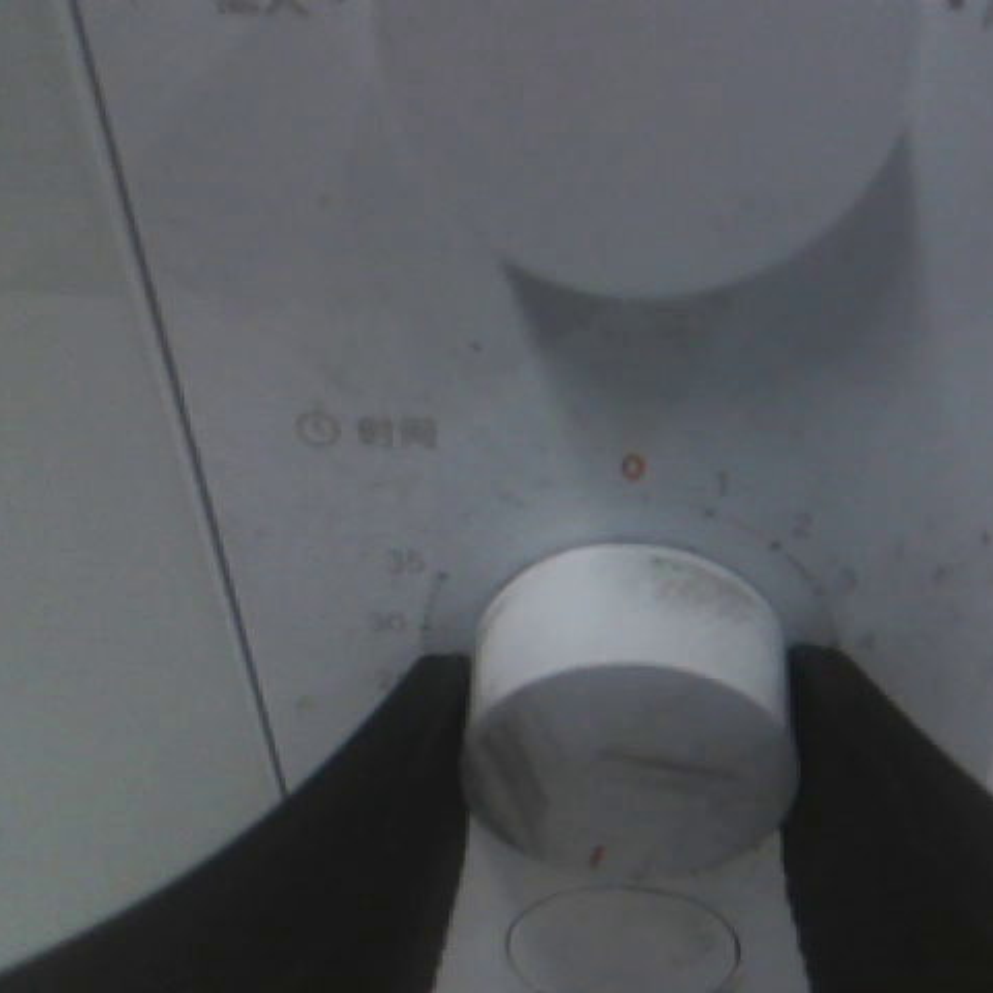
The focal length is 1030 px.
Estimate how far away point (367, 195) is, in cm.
9.2
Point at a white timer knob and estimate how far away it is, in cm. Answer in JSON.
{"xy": [636, 704], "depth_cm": 10.2}
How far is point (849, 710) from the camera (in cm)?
9.9
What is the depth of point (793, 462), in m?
0.107
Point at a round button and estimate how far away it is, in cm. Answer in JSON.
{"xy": [623, 942], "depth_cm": 15.5}
